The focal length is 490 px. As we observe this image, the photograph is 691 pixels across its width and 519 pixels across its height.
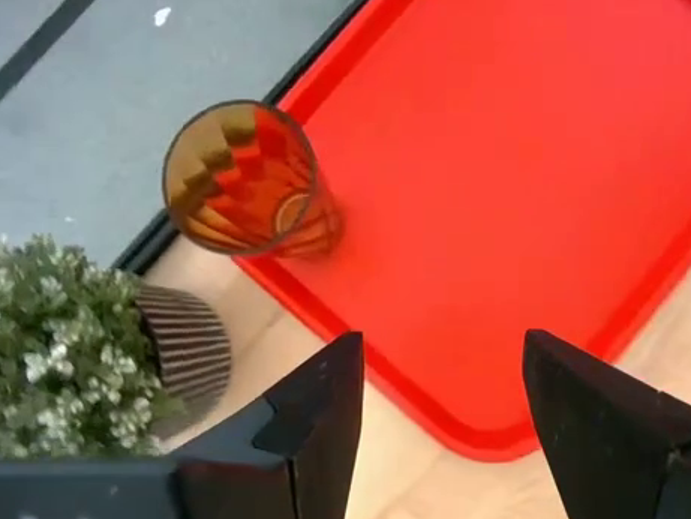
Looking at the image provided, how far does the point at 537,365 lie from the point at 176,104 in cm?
144.2

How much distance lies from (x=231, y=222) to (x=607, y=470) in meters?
0.317

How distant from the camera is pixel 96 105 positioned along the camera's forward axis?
4.656 ft

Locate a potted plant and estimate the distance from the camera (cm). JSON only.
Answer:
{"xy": [33, 345], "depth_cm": 25.5}

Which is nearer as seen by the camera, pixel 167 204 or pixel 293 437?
pixel 293 437

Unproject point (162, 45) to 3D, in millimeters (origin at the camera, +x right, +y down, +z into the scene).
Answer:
(-498, -587, 1402)

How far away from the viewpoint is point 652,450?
0.056 metres

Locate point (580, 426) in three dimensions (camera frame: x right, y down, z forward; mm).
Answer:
(38, 27, 74)

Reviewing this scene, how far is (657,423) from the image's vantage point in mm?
58

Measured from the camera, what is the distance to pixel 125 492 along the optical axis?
0.036 metres

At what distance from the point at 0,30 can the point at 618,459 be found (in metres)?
1.886

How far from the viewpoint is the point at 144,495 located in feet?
0.119

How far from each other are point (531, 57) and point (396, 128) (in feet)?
0.449

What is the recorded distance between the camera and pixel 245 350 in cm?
43.6

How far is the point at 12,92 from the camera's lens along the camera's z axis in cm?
147.3

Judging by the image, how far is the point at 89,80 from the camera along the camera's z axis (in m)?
1.433

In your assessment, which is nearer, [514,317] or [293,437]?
[293,437]

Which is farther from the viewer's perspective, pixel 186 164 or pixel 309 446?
pixel 186 164
